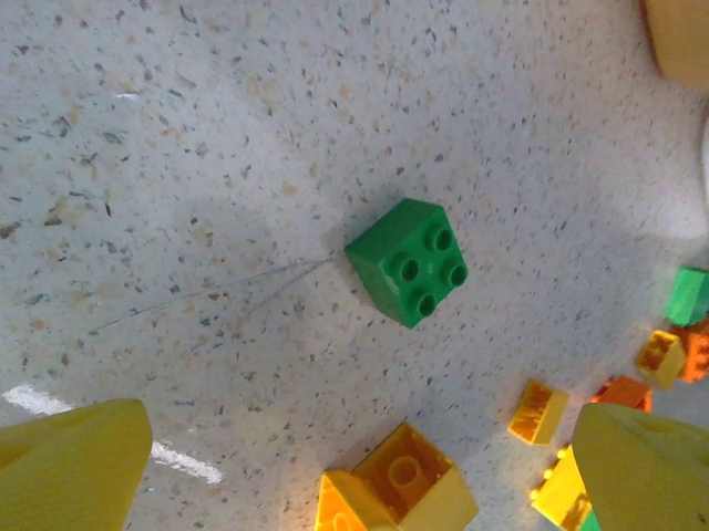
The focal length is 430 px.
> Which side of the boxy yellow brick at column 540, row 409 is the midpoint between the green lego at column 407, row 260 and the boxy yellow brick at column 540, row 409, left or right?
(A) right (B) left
(B) left
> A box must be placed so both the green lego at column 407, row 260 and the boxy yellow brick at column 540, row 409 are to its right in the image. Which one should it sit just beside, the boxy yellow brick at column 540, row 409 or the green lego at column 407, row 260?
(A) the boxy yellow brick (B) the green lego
(B) the green lego
